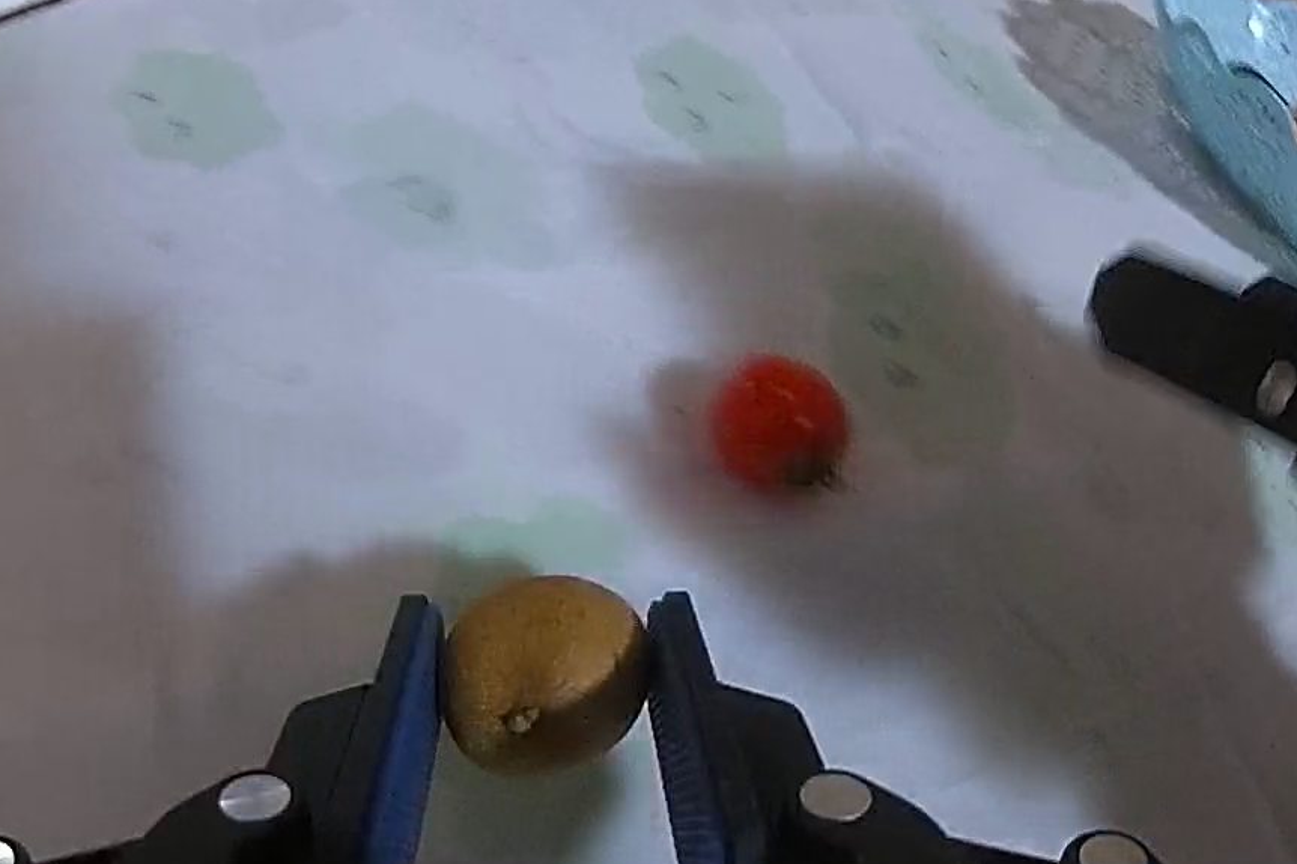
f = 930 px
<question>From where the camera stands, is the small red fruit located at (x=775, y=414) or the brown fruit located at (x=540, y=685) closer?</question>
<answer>The brown fruit.</answer>
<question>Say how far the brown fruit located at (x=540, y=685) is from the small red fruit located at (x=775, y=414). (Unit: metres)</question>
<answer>0.080 m.</answer>
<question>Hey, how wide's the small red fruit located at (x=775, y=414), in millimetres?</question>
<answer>26 mm.</answer>
